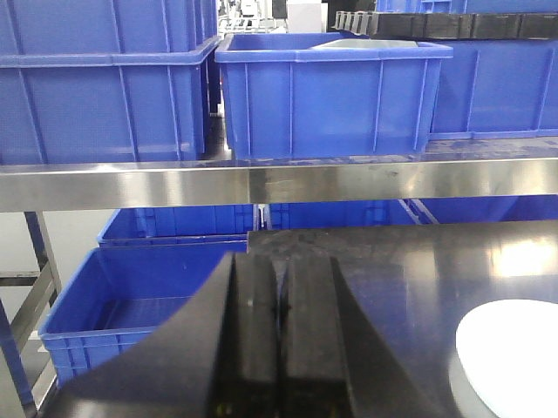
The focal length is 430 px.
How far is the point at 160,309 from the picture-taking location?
1.207 meters

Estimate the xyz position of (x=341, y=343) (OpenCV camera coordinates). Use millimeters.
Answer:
(13, 28, 79)

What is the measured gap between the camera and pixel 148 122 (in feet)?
2.060

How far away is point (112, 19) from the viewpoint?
0.577m

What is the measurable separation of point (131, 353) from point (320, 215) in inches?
45.63

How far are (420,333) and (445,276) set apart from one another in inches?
4.75

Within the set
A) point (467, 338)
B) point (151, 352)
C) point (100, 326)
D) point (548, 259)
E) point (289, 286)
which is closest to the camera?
point (151, 352)

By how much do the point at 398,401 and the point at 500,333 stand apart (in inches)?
17.07

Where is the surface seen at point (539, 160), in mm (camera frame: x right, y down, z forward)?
(401, -45, 645)

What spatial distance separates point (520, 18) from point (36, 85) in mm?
712

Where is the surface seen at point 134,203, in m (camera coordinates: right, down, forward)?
(-0.194, 0.018, 0.618)

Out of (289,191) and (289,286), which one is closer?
(289,286)

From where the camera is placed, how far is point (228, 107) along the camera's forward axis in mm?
612

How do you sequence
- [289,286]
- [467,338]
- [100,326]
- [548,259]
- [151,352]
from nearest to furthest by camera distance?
1. [151,352]
2. [289,286]
3. [467,338]
4. [548,259]
5. [100,326]

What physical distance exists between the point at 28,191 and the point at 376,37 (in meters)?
0.605

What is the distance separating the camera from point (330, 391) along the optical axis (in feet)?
0.229

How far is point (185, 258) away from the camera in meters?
1.214

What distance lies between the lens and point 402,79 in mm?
628

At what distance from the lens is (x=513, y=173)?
64.5 centimetres

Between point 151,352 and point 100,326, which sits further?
point 100,326

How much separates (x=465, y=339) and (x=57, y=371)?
82.3 cm

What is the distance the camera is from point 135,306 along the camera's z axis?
1.224m

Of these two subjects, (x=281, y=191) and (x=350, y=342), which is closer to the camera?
(x=350, y=342)
